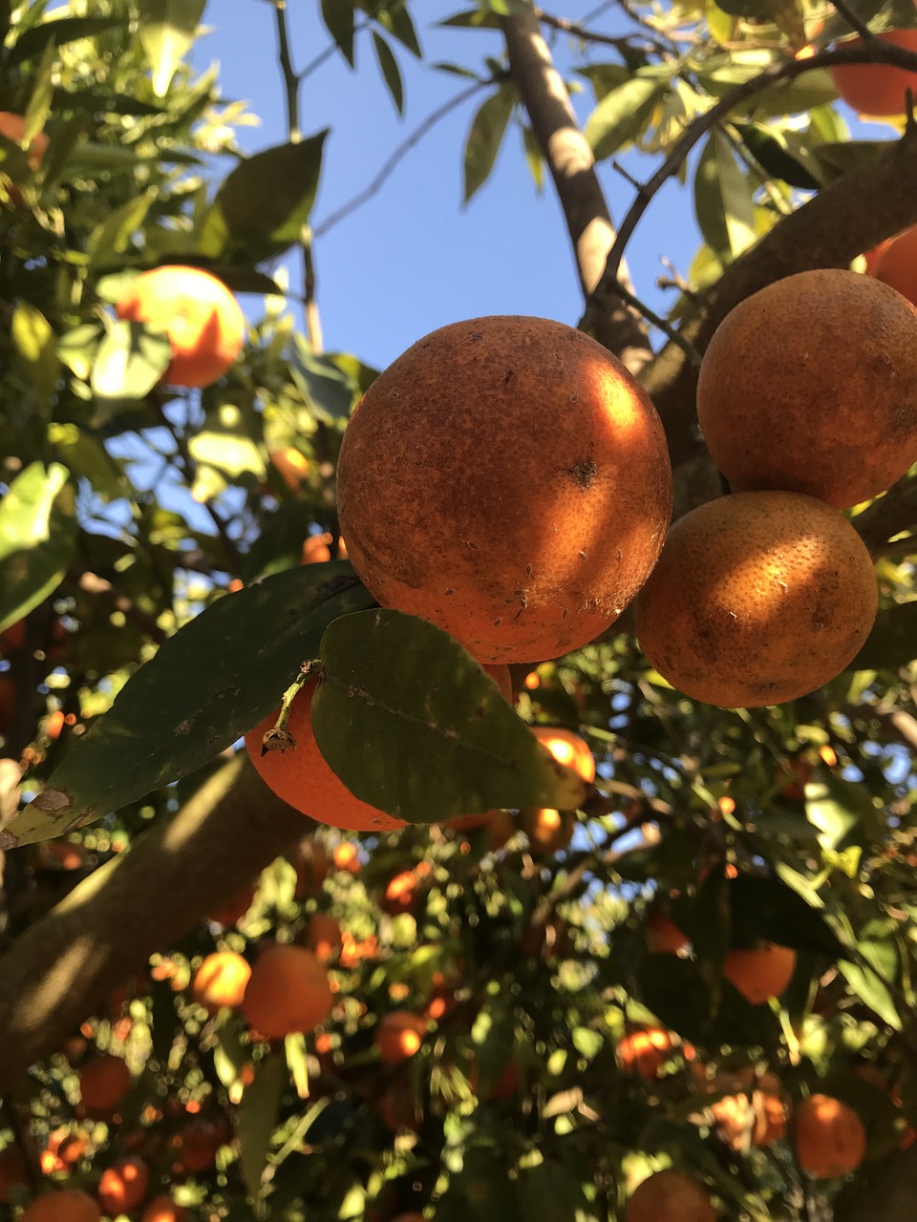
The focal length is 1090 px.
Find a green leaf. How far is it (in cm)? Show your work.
Location: (424, 725)
Opposite edges: (322, 654), (573, 808)
Span in the image = sqrt((573 - 322)**2 + (808 - 654)**2) = 294 px
Physical span ~ 5.8 cm
Depth = focal length * physical span / span in the image = 1090 * 5.8 / 294 = 21.5 cm
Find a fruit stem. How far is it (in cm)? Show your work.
Location: (287, 703)
Opposite edges: (266, 754), (309, 662)
Span in the image = sqrt((309 - 266)**2 + (754 - 662)**2) = 102 px
Physical span ~ 2.3 cm
Depth = focal length * physical span / span in the image = 1090 * 2.3 / 102 = 24.6 cm
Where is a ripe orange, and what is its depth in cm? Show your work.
Location: (506, 485)
Opposite edges: (445, 326), (567, 651)
Span in the image = sqrt((567 - 445)**2 + (651 - 326)**2) = 347 px
Physical span ~ 8.1 cm
Depth = focal length * physical span / span in the image = 1090 * 8.1 / 347 = 25.4 cm
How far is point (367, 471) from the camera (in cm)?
25.3
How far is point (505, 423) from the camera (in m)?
0.247
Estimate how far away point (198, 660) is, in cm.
28.5
